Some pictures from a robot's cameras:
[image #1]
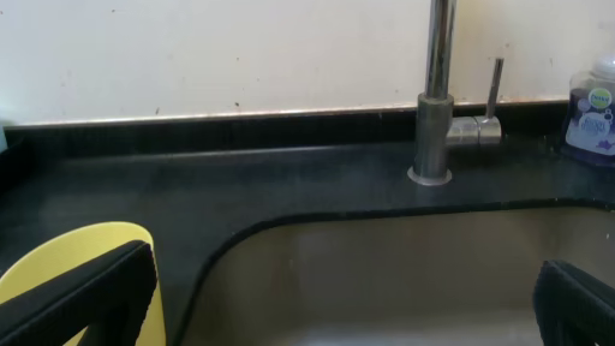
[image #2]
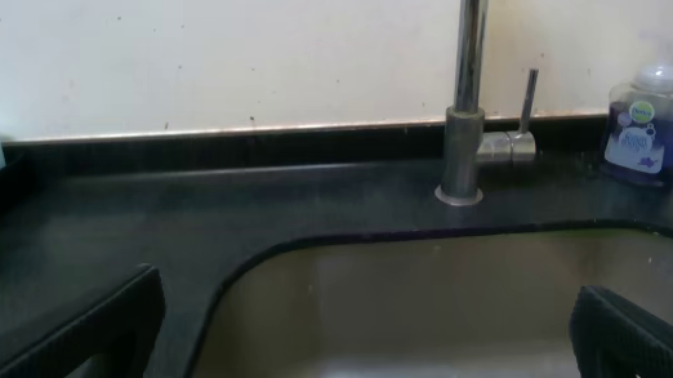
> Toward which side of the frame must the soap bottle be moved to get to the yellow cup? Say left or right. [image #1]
Left.
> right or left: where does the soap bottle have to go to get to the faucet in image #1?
Left.
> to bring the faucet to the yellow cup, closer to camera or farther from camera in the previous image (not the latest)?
Closer.
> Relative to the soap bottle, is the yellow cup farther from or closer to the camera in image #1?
Closer.
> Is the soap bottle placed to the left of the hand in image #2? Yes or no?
No.
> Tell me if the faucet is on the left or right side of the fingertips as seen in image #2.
Right.
